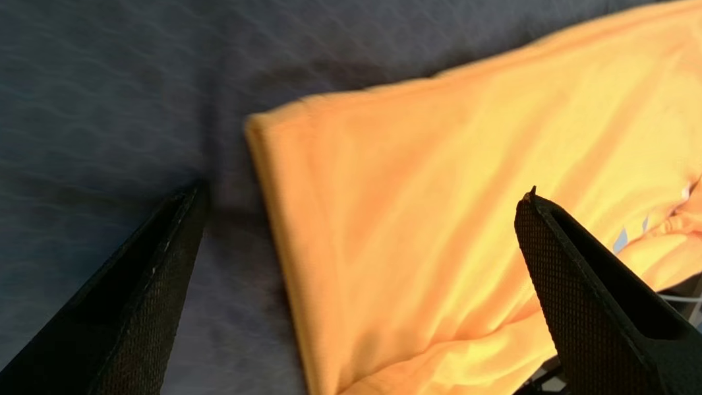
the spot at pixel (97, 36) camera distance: 8.2 centimeters.
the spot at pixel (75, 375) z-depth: 5.8 centimeters.
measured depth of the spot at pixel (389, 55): 13.2 centimeters.
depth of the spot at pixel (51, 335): 6.4 centimeters.
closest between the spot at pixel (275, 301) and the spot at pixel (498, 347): The spot at pixel (275, 301).
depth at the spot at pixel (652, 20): 22.9 centimeters.
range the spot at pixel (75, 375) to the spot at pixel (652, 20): 28.2 centimeters.
